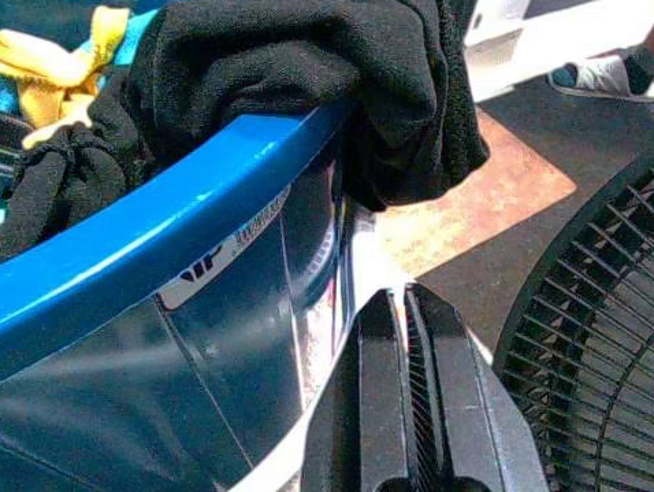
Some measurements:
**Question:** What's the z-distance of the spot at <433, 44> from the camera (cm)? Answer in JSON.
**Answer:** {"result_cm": 14.3}

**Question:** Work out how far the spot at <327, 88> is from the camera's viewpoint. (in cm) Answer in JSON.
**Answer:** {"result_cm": 12.3}

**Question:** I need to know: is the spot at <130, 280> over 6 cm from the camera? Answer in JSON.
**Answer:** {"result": true}

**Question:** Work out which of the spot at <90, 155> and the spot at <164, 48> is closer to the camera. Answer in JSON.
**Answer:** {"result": "spot at <164, 48>"}

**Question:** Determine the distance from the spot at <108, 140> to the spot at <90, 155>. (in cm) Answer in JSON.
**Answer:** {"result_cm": 0.7}

